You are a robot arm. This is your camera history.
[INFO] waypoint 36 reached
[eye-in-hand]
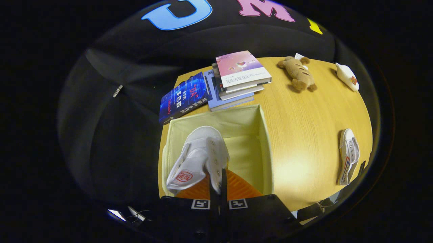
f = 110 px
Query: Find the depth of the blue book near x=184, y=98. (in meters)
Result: around 0.409 m
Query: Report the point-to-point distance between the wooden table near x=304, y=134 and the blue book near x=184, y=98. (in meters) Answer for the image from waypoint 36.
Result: around 0.457 m
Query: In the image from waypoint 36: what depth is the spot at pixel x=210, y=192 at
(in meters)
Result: around 0.083 m
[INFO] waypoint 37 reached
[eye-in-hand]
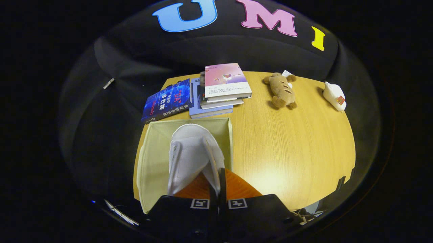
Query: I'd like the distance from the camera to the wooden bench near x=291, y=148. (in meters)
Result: around 0.327 m
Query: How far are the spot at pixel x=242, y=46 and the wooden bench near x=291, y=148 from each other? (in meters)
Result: around 0.605 m
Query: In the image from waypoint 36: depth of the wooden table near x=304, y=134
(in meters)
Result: around 0.277 m
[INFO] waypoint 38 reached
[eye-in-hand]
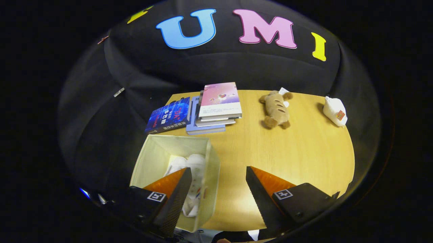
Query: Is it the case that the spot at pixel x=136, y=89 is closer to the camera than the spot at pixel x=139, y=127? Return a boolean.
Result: true
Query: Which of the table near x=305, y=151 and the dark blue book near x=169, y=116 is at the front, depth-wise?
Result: the table
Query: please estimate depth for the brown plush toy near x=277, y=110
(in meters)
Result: around 0.409 m
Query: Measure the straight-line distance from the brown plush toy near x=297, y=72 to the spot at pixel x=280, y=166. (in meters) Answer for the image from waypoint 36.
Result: around 0.393 m
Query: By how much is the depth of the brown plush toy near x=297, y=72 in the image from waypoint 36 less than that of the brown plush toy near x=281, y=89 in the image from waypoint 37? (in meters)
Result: 0.084 m
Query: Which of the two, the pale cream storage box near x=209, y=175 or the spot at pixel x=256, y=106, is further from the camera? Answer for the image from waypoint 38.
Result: the spot at pixel x=256, y=106
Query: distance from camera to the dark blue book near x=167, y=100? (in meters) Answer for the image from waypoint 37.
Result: around 0.420 m
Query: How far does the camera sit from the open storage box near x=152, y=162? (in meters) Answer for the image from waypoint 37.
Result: around 0.227 m
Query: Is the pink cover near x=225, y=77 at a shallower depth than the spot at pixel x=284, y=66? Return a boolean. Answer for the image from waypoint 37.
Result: true
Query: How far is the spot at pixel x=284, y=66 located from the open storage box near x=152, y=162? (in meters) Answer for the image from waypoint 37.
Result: around 0.845 m
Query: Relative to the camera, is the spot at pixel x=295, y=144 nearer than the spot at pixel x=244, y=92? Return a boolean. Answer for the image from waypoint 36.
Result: true
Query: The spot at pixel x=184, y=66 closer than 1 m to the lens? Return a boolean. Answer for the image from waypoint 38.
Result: true
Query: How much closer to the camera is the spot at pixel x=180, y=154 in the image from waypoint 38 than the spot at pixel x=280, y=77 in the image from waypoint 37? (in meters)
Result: 0.056 m
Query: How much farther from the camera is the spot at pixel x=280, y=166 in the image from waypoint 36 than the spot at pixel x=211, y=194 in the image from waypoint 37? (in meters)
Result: 0.191 m
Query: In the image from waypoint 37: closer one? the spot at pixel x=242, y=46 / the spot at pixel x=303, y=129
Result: the spot at pixel x=303, y=129
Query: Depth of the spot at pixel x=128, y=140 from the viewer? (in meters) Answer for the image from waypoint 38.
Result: around 0.617 m
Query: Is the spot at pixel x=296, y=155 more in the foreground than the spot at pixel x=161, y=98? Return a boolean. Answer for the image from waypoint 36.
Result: true
